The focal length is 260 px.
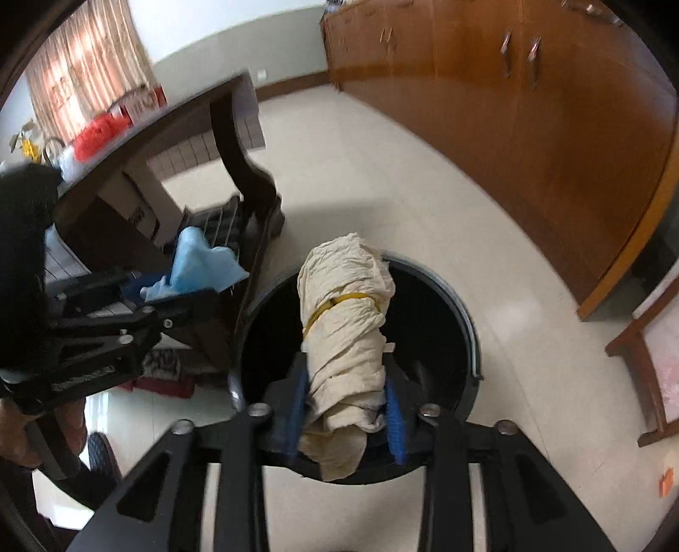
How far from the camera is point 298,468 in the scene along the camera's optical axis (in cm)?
18.2

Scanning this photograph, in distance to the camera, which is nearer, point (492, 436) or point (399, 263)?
point (492, 436)

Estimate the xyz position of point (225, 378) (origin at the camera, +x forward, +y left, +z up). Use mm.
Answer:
(401, 202, -148)

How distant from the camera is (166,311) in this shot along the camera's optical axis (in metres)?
0.120

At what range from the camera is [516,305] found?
490 mm

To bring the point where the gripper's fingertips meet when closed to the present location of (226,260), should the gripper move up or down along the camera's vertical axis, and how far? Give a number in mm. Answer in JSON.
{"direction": "up", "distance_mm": 66}

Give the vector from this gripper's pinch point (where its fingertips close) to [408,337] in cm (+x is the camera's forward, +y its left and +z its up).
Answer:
(21.0, -8.9, -2.3)

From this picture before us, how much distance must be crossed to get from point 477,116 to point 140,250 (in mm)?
828

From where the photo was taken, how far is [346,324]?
111mm

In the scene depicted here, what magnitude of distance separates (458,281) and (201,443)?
1.904 feet

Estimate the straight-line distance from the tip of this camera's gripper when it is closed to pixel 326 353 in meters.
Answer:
0.027

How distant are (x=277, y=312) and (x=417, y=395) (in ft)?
0.837

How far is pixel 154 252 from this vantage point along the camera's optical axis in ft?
0.930

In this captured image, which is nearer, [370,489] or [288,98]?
[370,489]

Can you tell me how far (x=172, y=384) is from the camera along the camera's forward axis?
39.5cm

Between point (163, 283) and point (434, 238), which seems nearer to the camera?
point (163, 283)

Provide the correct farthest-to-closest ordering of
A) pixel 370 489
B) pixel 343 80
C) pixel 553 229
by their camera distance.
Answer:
pixel 343 80 > pixel 553 229 > pixel 370 489

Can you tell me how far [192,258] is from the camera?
0.614ft

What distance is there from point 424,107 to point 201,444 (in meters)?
1.096

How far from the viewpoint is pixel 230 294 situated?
0.495 meters

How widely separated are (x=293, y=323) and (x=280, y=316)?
29 mm

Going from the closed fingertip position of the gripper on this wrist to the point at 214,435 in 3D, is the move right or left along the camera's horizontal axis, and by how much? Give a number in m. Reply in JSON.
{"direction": "left", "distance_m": 0.043}

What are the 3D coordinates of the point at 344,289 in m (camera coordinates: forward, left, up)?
(0.126, -0.001, 0.002)

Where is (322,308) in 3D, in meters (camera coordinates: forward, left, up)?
(0.124, 0.009, -0.008)

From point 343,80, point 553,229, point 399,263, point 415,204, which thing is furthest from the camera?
point 343,80

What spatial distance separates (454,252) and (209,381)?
1.983ft

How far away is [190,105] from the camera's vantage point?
27.2cm
